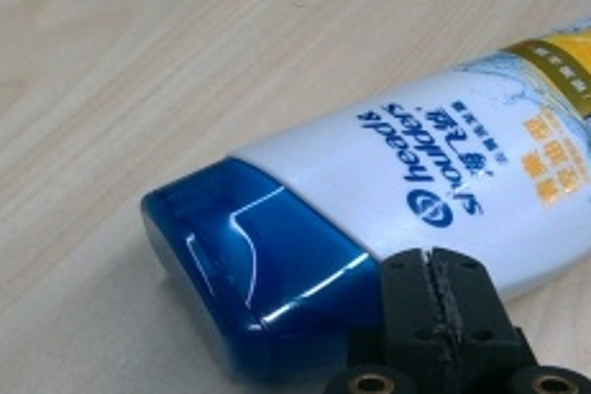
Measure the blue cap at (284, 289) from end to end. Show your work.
Real size ≈ 4.2 cm
Edge pixels: (215, 165), (326, 363)
Size in the image = √((326 − 215)² + (363 − 165)²) = 227 px
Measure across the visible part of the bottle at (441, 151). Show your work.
Real size ≈ 4.9 cm
Edge pixels: (415, 83), (485, 265)
Size in the image = √((485 − 415)² + (265 − 83)²) = 195 px
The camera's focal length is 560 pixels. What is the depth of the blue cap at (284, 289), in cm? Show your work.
Depth = focal length × real size / size in the image = 560 × 4.2 / 227 = 10.4 cm
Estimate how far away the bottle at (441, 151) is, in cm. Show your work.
Depth = focal length × real size / size in the image = 560 × 4.9 / 195 = 14.1 cm
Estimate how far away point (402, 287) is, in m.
0.089
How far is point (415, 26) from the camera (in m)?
0.198
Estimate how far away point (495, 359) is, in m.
0.077
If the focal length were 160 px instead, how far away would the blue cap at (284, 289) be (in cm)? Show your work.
Depth = focal length × real size / size in the image = 160 × 4.2 / 227 = 3.0 cm
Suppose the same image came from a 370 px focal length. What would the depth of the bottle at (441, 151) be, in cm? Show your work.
Depth = focal length × real size / size in the image = 370 × 4.9 / 195 = 9.3 cm
